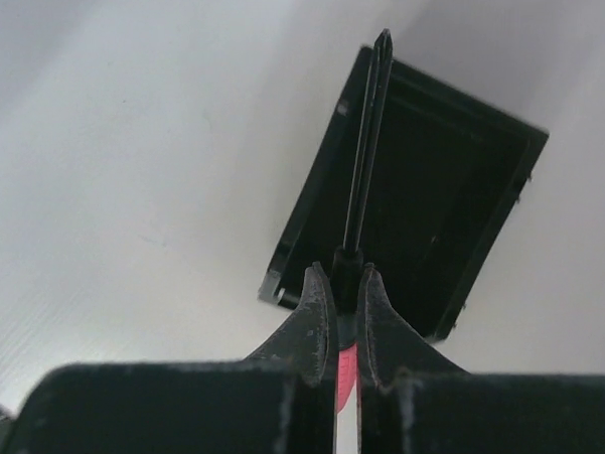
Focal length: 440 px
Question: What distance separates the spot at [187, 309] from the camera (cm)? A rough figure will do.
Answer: 35

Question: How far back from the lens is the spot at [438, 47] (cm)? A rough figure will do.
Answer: 30

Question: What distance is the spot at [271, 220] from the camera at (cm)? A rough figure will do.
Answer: 33

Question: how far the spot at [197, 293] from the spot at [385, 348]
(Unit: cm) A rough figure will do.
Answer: 29

